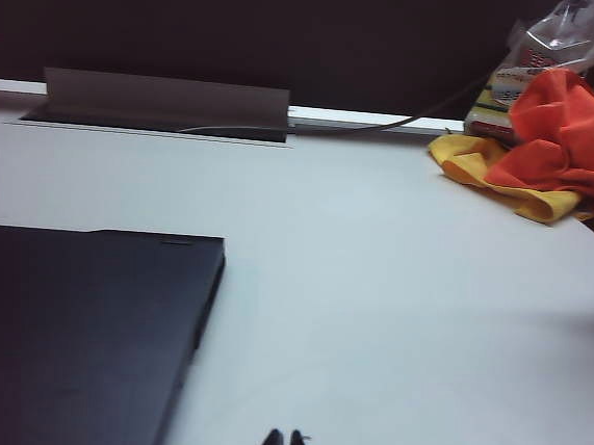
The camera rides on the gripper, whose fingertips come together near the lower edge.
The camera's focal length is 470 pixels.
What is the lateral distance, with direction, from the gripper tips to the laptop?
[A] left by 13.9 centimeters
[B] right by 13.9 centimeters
[A] left by 13.9 centimeters
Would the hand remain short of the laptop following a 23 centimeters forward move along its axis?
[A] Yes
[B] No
[B] No
